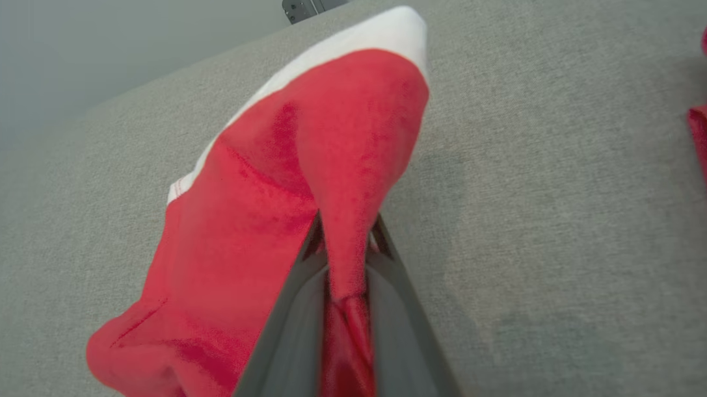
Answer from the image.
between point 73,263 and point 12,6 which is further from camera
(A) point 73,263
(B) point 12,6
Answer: B
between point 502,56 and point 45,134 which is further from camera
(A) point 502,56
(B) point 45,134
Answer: B
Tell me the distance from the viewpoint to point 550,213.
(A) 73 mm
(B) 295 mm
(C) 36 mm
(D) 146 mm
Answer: D
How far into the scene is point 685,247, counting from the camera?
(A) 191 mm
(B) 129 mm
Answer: B
